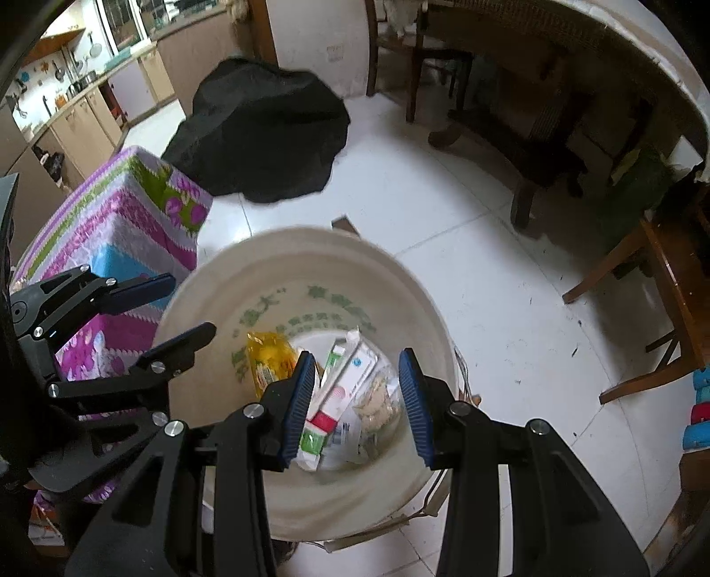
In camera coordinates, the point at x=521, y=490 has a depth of 0.05 meters.
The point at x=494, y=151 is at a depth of 0.79 meters.
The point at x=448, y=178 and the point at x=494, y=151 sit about 0.22 meters from each other.
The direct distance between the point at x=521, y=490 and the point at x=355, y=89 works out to 1.74 meters.
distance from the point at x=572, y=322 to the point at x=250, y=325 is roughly 0.89 meters
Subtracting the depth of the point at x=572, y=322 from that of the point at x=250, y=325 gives -0.36 meters.
